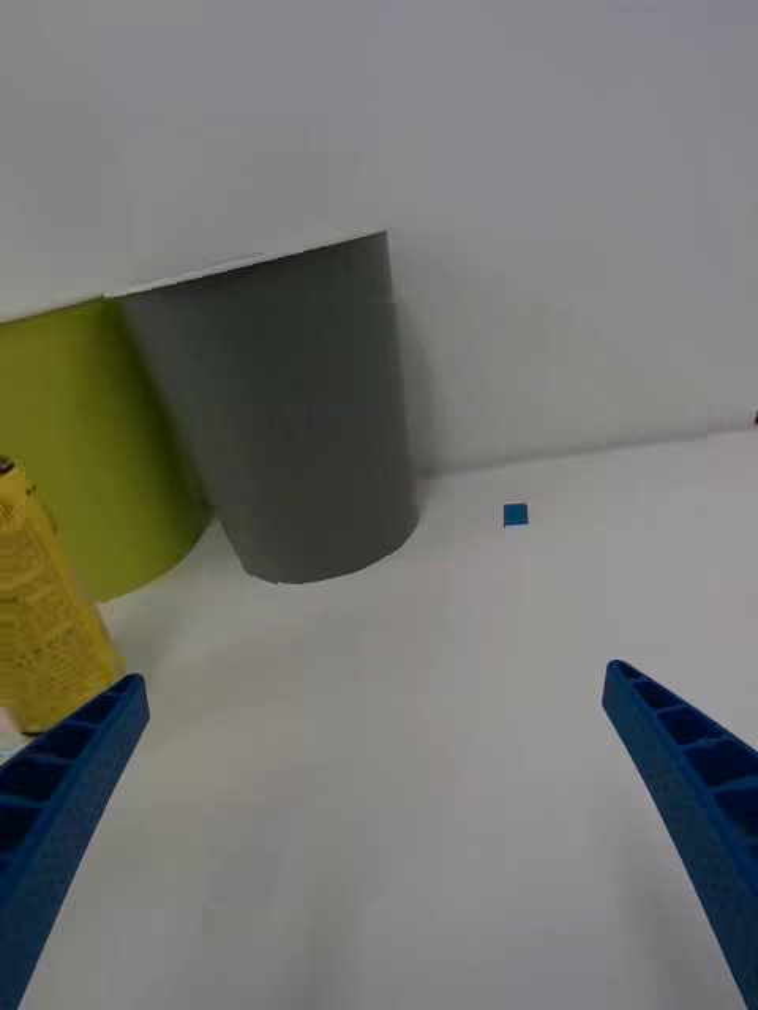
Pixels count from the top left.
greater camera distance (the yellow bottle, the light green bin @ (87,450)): The light green bin
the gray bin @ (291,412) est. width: 16.5cm
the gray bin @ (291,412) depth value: 40.1cm
